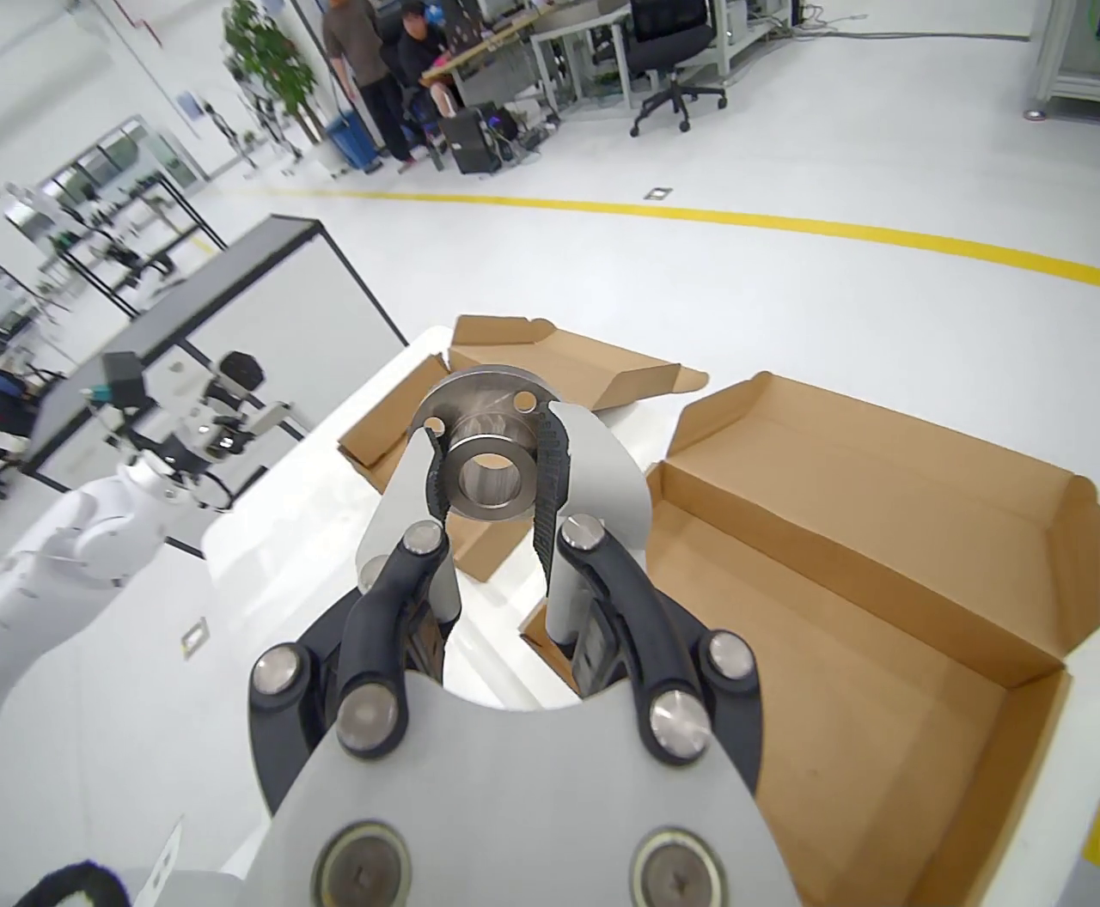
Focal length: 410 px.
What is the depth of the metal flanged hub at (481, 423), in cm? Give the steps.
True size ≈ 5.1 cm
Edge pixels: (461, 514), (494, 366)
Apparent size = √((494 - 461)² + (514 - 366)²) = 152 px
Distance = focal length × true size / apparent size = 410 × 5.1 / 152 = 13.8 cm
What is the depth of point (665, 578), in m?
0.407
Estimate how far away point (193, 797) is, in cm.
107.3
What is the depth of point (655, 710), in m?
0.057
